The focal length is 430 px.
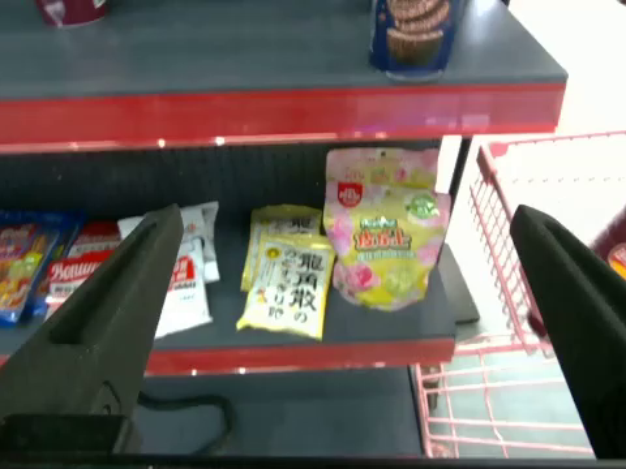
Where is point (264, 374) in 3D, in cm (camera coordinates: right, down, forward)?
(-12.1, 34.0, 102.2)

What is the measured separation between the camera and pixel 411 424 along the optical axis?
0.947 meters

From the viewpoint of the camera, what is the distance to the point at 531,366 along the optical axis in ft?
3.793

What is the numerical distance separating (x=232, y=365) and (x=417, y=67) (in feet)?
1.706

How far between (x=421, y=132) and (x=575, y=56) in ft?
8.763

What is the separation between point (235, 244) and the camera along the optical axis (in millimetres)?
773

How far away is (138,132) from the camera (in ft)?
1.120

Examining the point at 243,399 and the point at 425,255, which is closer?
the point at 425,255

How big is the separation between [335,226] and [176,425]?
0.662m

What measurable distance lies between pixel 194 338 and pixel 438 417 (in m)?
0.664

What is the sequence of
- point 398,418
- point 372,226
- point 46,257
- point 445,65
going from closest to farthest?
point 445,65
point 372,226
point 46,257
point 398,418

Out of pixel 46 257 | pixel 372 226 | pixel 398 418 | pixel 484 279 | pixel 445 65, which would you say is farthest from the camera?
pixel 484 279

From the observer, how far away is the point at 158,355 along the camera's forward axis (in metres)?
0.646

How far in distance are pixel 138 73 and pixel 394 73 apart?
214mm

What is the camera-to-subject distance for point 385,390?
3.257 feet

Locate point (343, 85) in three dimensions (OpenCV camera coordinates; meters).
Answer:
(0.023, -0.118, 0.332)

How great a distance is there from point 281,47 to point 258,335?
42.7cm

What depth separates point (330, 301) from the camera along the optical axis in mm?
693

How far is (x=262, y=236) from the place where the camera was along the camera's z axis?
75.5 centimetres

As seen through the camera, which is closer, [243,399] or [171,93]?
[171,93]

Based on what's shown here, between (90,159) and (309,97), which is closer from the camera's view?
(309,97)

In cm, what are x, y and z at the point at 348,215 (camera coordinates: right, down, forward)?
(4.9, -2.7, 60.6)

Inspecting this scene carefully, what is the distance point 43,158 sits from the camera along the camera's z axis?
73.7 centimetres
